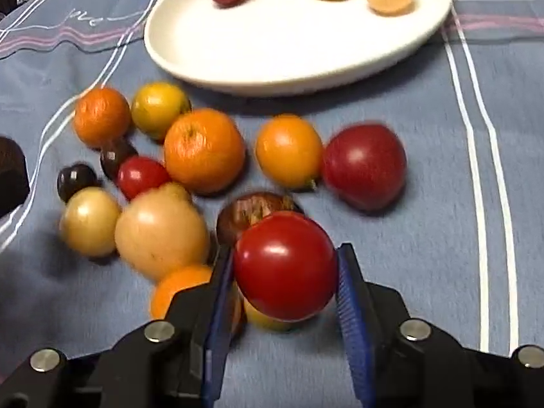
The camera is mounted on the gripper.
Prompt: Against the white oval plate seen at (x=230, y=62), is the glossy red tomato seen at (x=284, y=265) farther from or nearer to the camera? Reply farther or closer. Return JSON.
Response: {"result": "closer"}

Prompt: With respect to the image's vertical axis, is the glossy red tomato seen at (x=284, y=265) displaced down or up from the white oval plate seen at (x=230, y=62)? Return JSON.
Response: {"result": "down"}

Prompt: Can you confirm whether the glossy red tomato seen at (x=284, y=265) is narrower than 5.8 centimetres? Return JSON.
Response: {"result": true}

